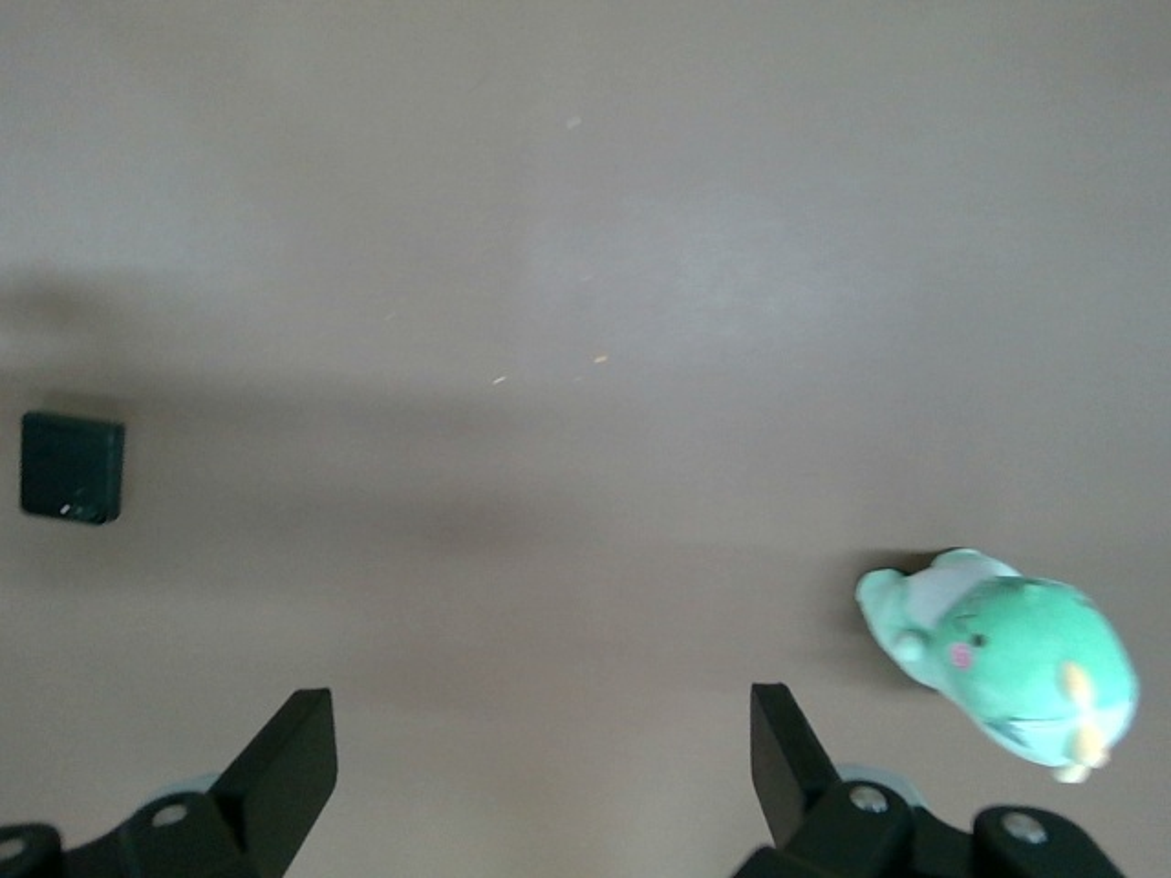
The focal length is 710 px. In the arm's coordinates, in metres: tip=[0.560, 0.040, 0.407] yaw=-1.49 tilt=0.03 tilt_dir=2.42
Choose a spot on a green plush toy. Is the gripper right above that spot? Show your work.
Green plush toy: pixel (1018, 648)
Where the gripper would land: (583, 445)
Gap right in the image ~ 0.260 m
Gap up in the image ~ -0.100 m
Image right, in the arm's axes = (cos(yaw), sin(yaw)) = (cos(-1.49), sin(-1.49)) = (0.081, -0.997)
Image up, in the arm's axes = (-sin(yaw), cos(yaw)) = (0.997, 0.081)
Move = gap right * image right + gap up * image up = 0.260 * (0.081, -0.997) + (-0.100) * (0.997, 0.081) = (-0.079, -0.267) m
Goal = tip + move = (0.560, 0.040) + (-0.079, -0.267) = (0.481, -0.227) m
Distance to move = sqrt((-0.079)**2 + (-0.267)**2) = 0.278 m
Lined up (within 0.02 m)? 0.278 >= 0.02, so no
